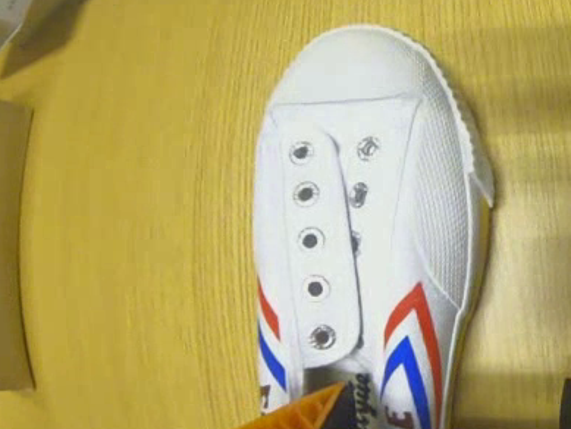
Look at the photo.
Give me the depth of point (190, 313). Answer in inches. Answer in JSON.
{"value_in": 10.2}
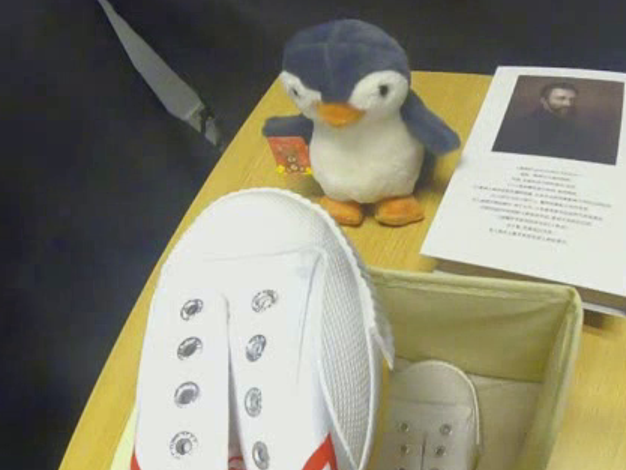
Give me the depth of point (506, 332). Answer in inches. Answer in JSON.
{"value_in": 10.6}
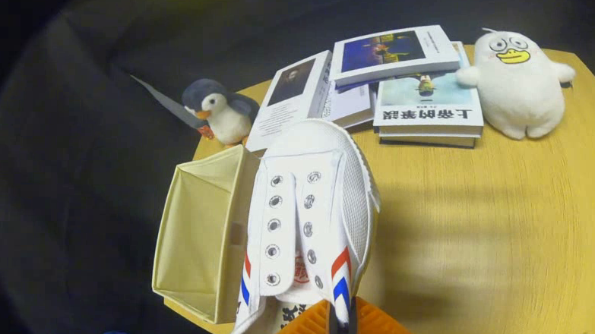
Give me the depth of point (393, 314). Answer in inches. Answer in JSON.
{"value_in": 10.8}
